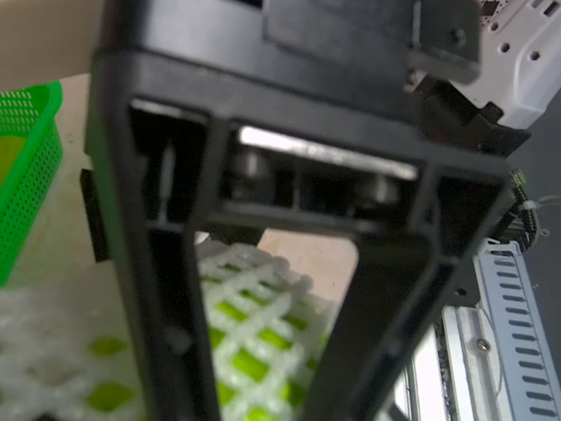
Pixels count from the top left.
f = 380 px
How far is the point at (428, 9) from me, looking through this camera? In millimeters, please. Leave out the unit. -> 69
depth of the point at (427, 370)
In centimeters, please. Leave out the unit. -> 36.2
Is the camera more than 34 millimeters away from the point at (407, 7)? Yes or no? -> yes
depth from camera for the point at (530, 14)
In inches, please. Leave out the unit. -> 10.6
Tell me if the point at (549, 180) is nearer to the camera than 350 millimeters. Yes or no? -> no
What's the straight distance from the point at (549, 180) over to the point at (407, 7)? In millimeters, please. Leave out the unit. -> 478
